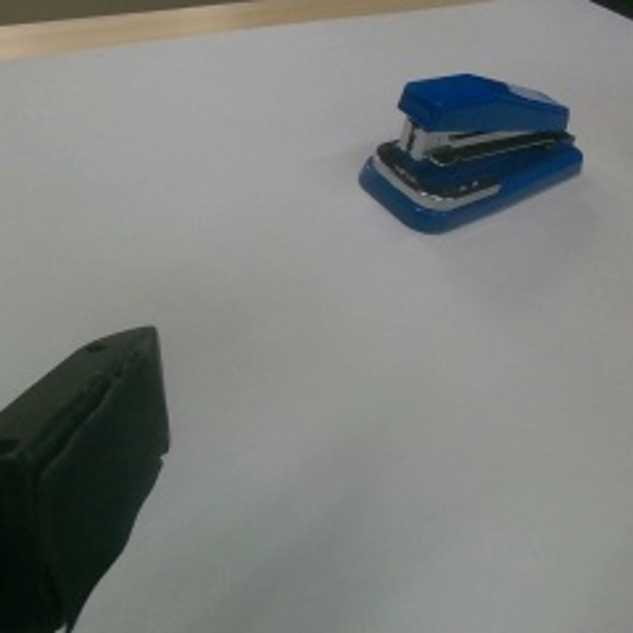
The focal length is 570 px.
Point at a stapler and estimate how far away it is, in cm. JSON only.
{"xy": [483, 149], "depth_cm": 28.0}
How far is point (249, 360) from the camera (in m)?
0.201
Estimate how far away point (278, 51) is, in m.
0.374
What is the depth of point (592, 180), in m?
0.331
